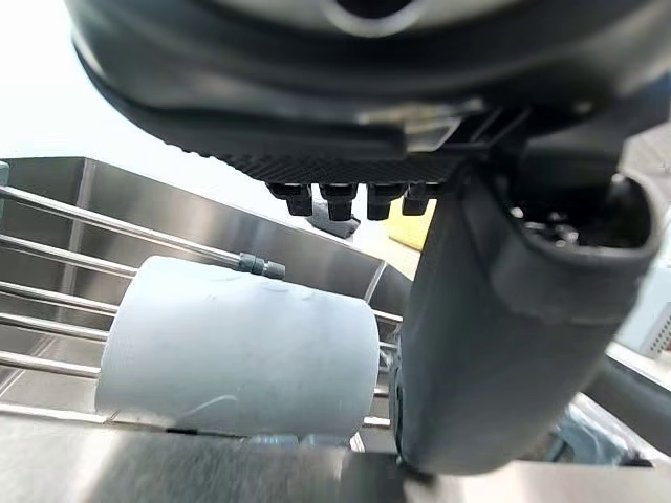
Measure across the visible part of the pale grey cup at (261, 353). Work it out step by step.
True size ≈ 12.3 cm
Edge pixels: (108, 336), (377, 367)
Size in pixels = √((377 − 108)² + (367 − 336)²) = 271 px
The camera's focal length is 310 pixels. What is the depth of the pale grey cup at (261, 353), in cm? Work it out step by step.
Distance = focal length × true size / size in pixels = 310 × 12.3 / 271 = 14.1 cm
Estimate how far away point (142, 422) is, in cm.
13.5
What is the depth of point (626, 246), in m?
0.045
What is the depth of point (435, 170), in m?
0.067
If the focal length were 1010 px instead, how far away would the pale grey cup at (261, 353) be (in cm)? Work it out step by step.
Distance = focal length × true size / size in pixels = 1010 × 12.3 / 271 = 45.8 cm
